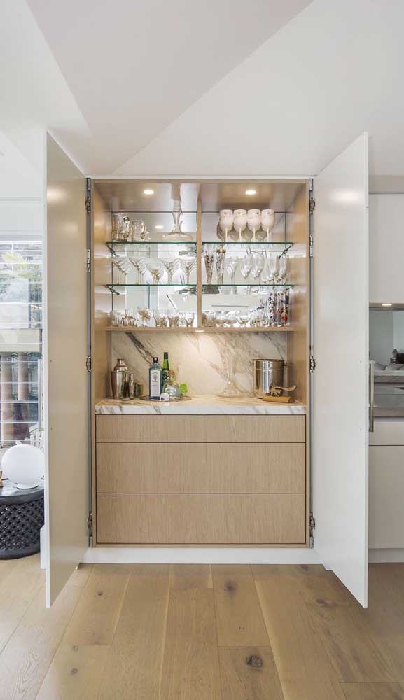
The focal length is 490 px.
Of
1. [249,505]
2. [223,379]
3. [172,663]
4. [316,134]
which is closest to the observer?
[172,663]

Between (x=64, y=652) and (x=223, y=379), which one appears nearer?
(x=64, y=652)

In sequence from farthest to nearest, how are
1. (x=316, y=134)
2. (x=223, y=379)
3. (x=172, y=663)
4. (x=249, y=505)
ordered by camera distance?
(x=223, y=379) > (x=249, y=505) > (x=316, y=134) > (x=172, y=663)

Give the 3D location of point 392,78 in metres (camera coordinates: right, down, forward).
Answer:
(0.79, -1.13, 2.03)

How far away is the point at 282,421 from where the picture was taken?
9.25 feet

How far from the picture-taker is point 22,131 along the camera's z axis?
2244mm

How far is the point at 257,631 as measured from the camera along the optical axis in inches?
86.0

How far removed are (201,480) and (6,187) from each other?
90.3 inches

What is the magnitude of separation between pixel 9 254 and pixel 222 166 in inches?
71.4

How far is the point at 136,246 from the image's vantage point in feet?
10.3

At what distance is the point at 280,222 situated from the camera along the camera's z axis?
332cm

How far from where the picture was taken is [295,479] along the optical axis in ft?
9.25

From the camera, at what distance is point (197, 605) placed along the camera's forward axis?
241 centimetres

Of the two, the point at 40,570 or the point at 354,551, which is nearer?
the point at 354,551

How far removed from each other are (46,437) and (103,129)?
55.7 inches

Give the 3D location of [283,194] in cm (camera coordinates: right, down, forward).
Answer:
(50, -96, 302)

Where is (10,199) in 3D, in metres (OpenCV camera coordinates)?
(-1.37, -1.08, 3.51)

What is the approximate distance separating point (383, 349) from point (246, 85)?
5.55 feet

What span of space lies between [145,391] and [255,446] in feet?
3.12

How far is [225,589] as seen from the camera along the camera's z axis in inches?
101

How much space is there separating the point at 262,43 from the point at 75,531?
7.83 ft

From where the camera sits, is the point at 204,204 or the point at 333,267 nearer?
the point at 333,267

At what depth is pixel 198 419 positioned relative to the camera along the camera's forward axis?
2.81 m
